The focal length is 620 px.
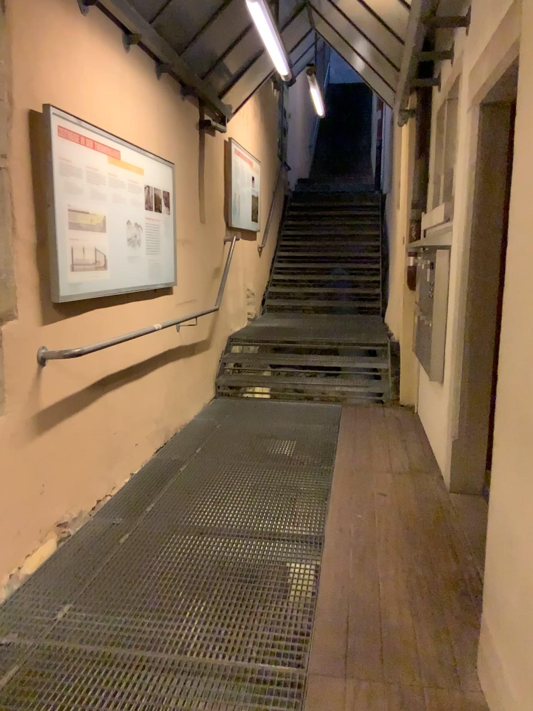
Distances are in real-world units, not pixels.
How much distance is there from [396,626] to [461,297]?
2.02 metres

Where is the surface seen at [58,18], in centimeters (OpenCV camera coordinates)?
(-98, -159, 291)

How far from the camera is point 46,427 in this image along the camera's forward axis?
9.52 feet

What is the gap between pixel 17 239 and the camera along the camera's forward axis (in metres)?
2.62

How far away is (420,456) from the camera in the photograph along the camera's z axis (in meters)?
4.23

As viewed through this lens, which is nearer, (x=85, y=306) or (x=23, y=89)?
(x=23, y=89)

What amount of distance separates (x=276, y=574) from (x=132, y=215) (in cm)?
228

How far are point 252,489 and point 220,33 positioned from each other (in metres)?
2.95

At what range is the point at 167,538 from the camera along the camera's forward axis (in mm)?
2939

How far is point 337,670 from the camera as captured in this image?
6.66 feet

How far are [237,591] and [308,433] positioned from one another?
2261 millimetres

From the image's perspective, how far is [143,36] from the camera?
3802 millimetres

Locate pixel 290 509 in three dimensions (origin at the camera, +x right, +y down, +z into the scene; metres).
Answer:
(0.13, 0.82, 3.32)

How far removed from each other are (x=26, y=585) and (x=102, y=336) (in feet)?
4.65

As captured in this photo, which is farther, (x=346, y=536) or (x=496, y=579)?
(x=346, y=536)

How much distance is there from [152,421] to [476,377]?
2134 millimetres

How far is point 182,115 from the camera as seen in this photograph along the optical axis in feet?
15.7

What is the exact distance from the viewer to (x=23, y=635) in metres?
2.18

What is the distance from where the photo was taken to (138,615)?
2.32m

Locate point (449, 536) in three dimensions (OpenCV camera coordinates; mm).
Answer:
(879, 867, 3007)

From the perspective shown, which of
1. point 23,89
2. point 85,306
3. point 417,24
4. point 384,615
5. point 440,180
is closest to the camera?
point 384,615

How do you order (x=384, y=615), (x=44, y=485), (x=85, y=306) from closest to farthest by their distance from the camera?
(x=384, y=615) < (x=44, y=485) < (x=85, y=306)

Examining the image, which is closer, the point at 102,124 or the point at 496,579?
the point at 496,579
